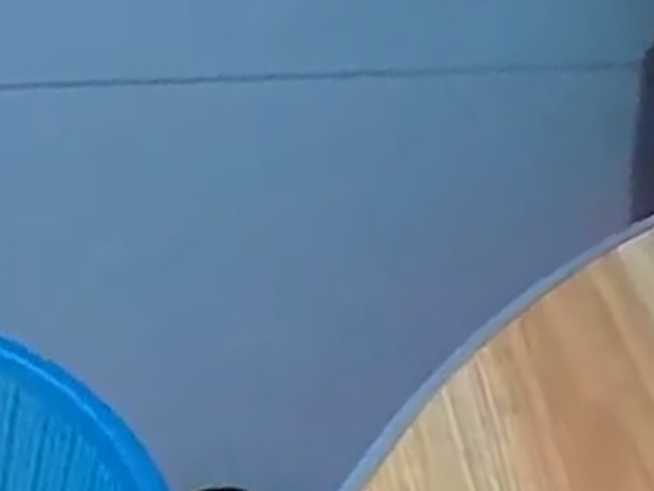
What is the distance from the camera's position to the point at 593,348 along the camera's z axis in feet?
1.62

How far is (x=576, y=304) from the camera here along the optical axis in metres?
0.52

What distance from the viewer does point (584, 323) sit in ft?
1.66

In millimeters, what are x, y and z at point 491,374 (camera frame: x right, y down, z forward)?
(59, 47, 474)

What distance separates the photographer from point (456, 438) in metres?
0.44

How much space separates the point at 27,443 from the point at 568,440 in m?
0.33

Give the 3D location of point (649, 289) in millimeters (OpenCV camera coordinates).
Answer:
(132, 18, 534)

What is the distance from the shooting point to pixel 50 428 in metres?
0.67

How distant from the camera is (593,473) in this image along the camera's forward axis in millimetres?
441

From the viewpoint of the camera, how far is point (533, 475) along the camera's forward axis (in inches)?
17.13

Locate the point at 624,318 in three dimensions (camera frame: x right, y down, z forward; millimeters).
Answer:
(117, 28, 513)

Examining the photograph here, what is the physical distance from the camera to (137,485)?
64.7 cm

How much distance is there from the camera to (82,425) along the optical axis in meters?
0.65
